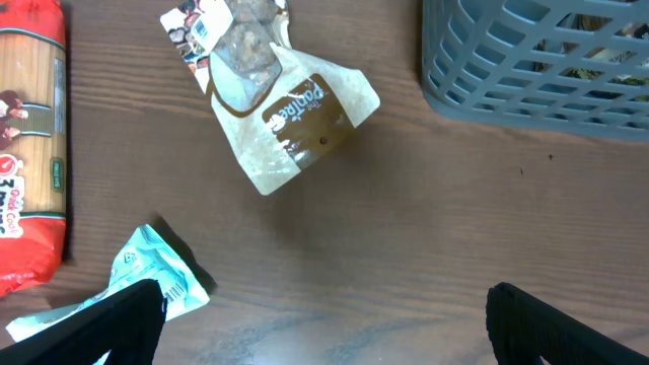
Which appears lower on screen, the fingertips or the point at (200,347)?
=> In the image, the point at (200,347) appears lower than the fingertips.
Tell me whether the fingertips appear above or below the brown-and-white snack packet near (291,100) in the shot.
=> In the shot, the fingertips are below the brown-and-white snack packet near (291,100).
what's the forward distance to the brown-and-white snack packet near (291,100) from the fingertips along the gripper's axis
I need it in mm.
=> Roughly 237 mm.
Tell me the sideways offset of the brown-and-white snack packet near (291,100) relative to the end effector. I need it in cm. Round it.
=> My estimate is 3 cm left.
